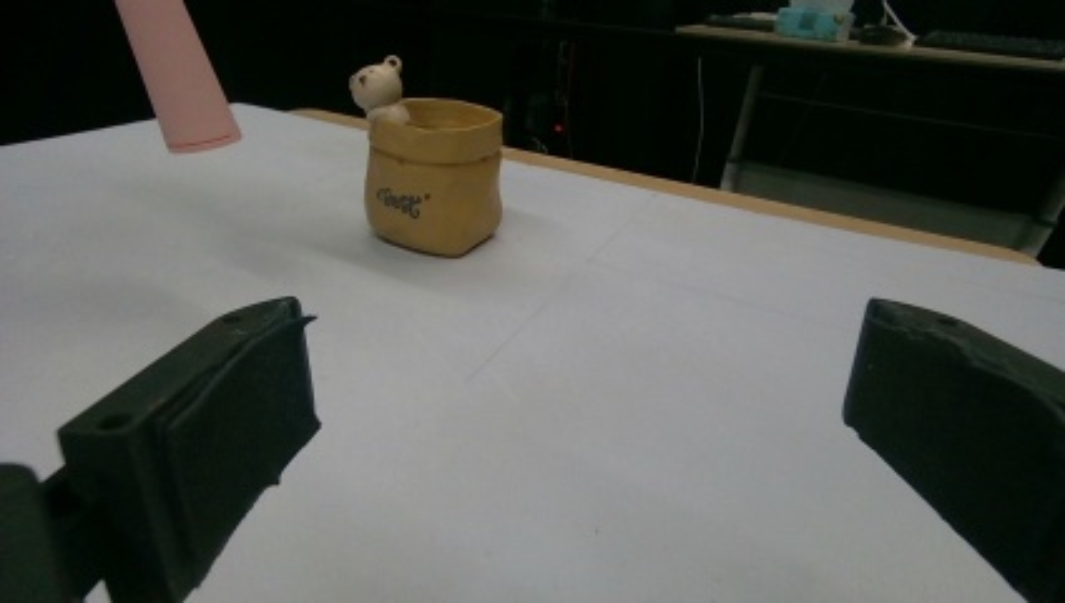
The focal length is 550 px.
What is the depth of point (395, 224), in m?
0.32
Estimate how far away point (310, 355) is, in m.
0.24
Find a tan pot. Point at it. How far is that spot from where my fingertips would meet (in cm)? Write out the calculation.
Where the fingertips would meet: pixel (574, 333), depth ~ 11.2 cm
Tan pot: pixel (433, 174), depth ~ 30.0 cm
Forward = object depth - fingertip depth = 30.0 - 11.2 = 18.8 cm
Right of the fingertips ~ -6.3 cm
Down from the fingertips ~ -7.6 cm
Straight-line distance = sqrt(forward**2 + right**2 + down**2) = sqrt(18.8**2 + (-6.3)**2 + (-7.6)**2) = 21.2 cm
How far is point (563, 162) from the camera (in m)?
0.56
